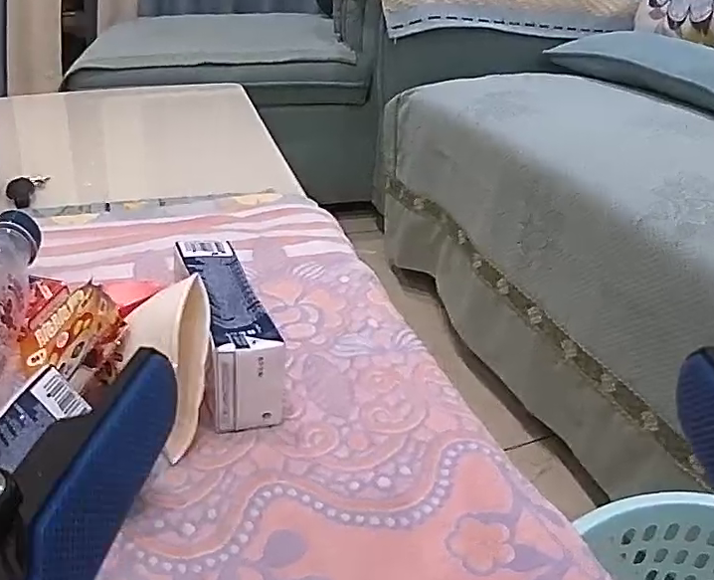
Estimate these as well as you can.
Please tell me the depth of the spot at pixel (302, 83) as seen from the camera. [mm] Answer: Somewhere near 1343 mm.
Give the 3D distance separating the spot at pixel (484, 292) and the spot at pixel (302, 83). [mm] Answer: Just about 698 mm.
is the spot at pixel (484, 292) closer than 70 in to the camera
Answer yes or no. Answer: yes
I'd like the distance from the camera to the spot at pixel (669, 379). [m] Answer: Its depth is about 0.576 m.
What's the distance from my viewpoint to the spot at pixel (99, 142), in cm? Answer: Its depth is about 81.2 cm.
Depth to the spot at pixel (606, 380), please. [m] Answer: Maybe 0.680 m.
